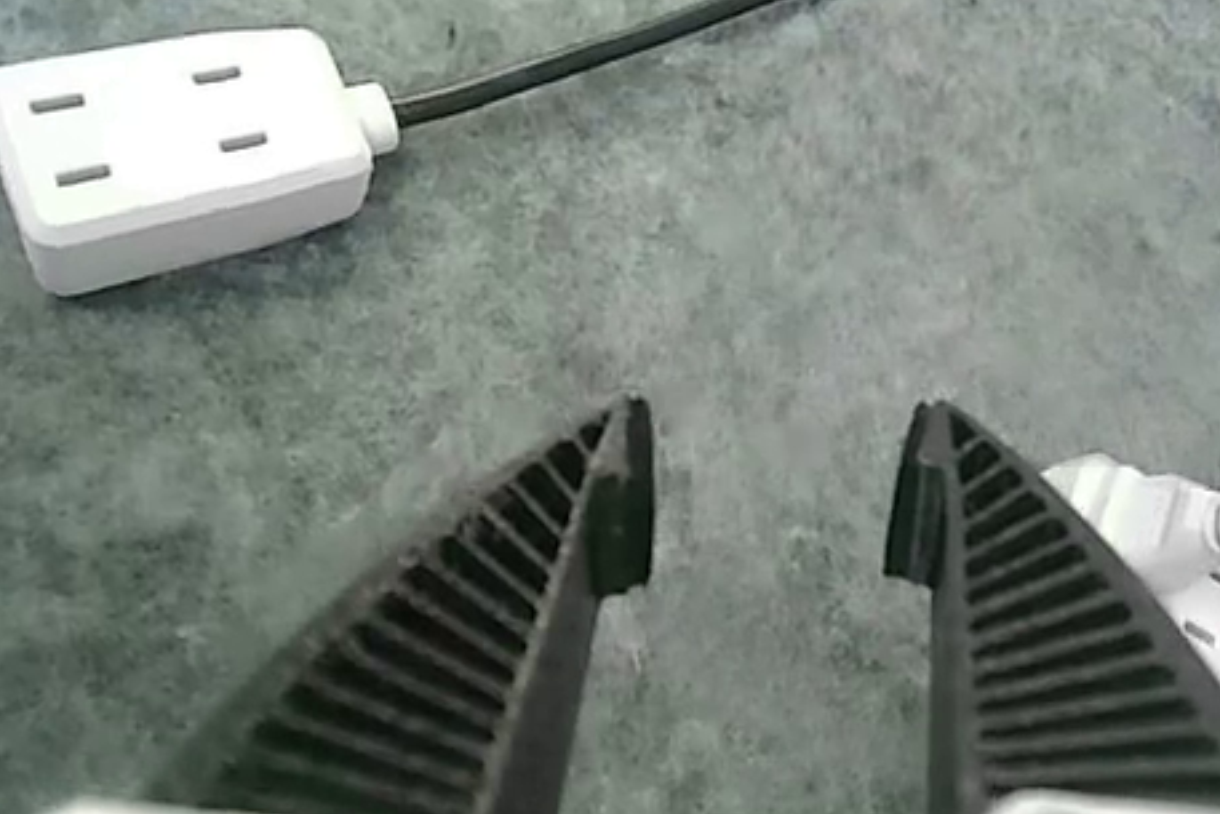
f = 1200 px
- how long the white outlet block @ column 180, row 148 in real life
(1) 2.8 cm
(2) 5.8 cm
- (2)
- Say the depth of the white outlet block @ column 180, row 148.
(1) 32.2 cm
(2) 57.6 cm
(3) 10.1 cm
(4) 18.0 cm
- (4)
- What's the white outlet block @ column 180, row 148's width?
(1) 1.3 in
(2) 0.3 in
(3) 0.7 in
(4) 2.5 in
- (1)
